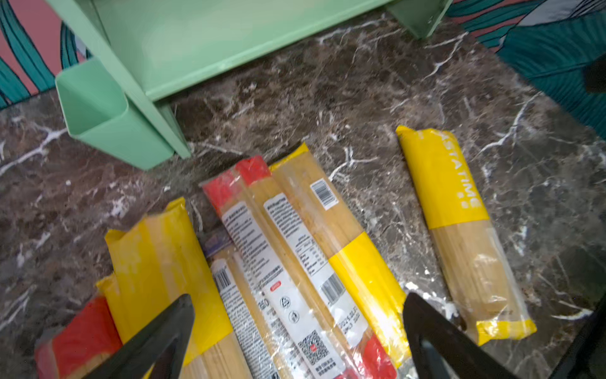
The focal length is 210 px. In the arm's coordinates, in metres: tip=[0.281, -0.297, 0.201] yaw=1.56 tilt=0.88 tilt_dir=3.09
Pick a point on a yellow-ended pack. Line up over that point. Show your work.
Yellow-ended pack: at (478, 275)
Where the gripper would land: (287, 292)
Gap right in the picture ~ 0.230 m
Gap up in the picture ~ 0.015 m
Picture right, in the arm's axes = (cos(yaw), sin(yaw)) = (cos(1.56), sin(1.56)) = (0.011, 1.000)
Picture up, in the arm's axes = (-sin(yaw), cos(yaw)) = (-1.000, 0.011)
Move = gap right * picture right + gap up * picture up = 0.230 * (0.011, 1.000) + 0.015 * (-1.000, 0.011) = (-0.012, 0.230) m
New position = tip + move = (0.281, -0.297) + (-0.012, 0.230) = (0.269, -0.067) m
Distance to move = sqrt((-0.012)**2 + 0.230**2) = 0.230 m
Lined up before moving (within 0.02 m)? 0.230 >= 0.02, so no
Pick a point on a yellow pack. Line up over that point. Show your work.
Yellow pack: at (161, 267)
Where the gripper would land: (287, 292)
Gap right in the picture ~ -0.133 m
Gap up in the picture ~ 0.023 m
Picture right, in the arm's axes = (cos(yaw), sin(yaw)) = (cos(1.56), sin(1.56)) = (0.011, 1.000)
Picture up, in the arm's axes = (-sin(yaw), cos(yaw)) = (-1.000, 0.011)
Move = gap right * picture right + gap up * picture up = -0.133 * (0.011, 1.000) + 0.023 * (-1.000, 0.011) = (-0.024, -0.133) m
New position = tip + move = (0.281, -0.297) + (-0.024, -0.133) = (0.257, -0.430) m
Distance to move = sqrt((-0.024)**2 + (-0.133)**2) = 0.135 m
Lined up before moving (within 0.02 m)? 0.135 >= 0.02, so no
